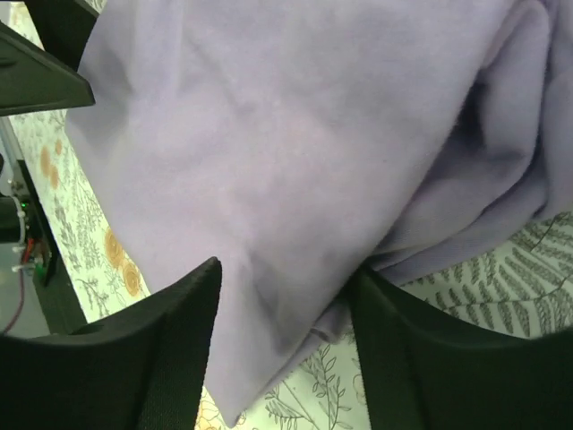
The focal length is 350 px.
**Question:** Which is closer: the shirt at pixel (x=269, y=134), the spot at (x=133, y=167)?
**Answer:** The shirt at pixel (x=269, y=134) is nearer the lens.

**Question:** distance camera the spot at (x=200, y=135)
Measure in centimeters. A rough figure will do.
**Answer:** Close to 19 centimeters.

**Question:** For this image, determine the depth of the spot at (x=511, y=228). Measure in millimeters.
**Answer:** Its depth is about 111 millimeters.

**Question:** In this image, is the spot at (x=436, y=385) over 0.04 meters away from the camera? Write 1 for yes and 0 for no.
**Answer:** 1

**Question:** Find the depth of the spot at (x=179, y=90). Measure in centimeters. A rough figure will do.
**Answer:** Close to 20 centimeters.

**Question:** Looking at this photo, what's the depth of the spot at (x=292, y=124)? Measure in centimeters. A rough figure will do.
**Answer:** The camera is 14 centimeters from the spot at (x=292, y=124).

